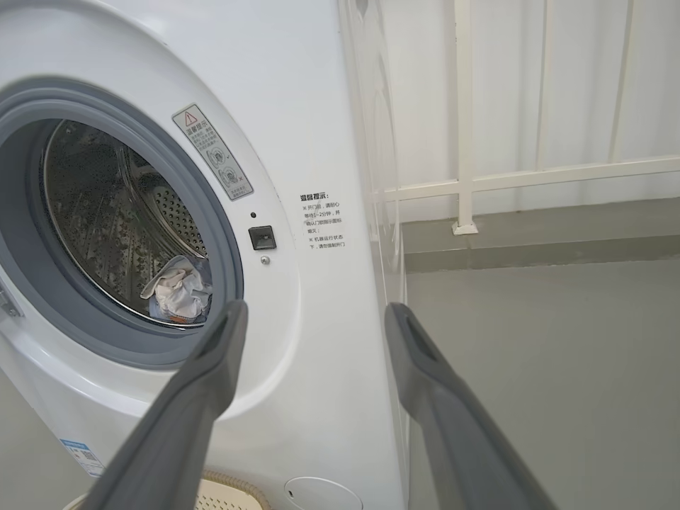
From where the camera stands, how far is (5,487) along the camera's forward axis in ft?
1.90

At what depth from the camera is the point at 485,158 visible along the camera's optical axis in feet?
3.28

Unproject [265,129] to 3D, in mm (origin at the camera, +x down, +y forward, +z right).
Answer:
(-88, 238, -52)

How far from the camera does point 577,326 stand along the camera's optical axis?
0.79m

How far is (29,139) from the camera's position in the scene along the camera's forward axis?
323 millimetres

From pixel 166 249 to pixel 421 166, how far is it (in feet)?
2.38

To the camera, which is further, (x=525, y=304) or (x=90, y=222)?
(x=525, y=304)

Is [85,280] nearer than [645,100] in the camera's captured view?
Yes

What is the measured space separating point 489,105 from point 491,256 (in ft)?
1.33

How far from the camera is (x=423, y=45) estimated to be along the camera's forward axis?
89.4 cm

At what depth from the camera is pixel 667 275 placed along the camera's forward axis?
0.90m

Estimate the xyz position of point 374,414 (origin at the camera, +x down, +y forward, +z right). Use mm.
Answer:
(158, 347, 34)

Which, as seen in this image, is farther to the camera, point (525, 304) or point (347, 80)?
point (525, 304)

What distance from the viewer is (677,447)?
517mm

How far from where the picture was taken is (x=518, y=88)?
0.91 meters

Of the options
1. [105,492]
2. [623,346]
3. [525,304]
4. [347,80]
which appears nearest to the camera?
[105,492]

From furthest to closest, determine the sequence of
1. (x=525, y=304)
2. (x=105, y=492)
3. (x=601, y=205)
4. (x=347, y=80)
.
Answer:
(x=601, y=205) → (x=525, y=304) → (x=347, y=80) → (x=105, y=492)

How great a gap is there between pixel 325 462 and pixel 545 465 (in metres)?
0.35

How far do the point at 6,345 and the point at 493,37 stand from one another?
45.30 inches

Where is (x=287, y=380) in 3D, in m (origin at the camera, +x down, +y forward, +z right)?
(0.126, 0.345, -0.053)

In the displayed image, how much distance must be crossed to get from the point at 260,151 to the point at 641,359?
80.4cm

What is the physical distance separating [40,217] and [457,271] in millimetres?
971

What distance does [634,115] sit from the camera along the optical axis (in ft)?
2.98
